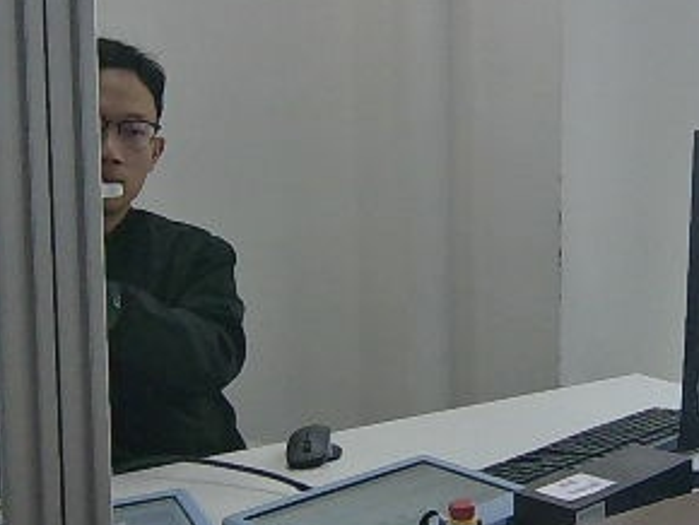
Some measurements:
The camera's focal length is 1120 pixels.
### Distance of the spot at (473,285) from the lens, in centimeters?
273.9

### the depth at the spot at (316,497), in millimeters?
1304

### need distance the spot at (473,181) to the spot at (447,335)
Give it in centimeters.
40.7

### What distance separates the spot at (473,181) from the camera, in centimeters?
271.2

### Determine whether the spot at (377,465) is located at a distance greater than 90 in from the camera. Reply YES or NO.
NO

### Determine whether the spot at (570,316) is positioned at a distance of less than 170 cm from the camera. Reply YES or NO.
NO

